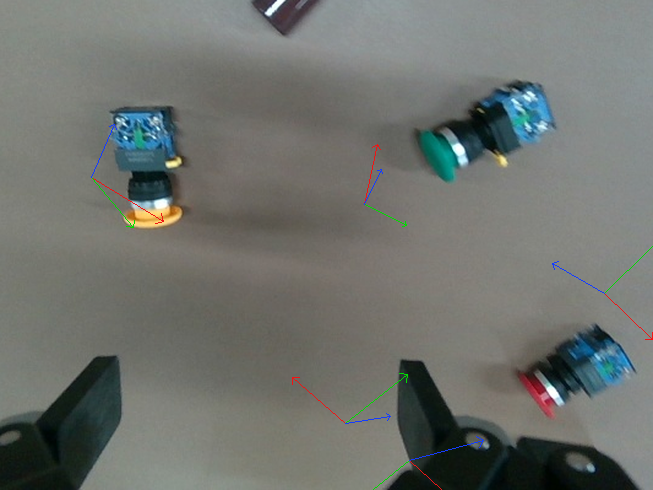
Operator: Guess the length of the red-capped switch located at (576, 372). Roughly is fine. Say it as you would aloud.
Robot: Eight centimetres
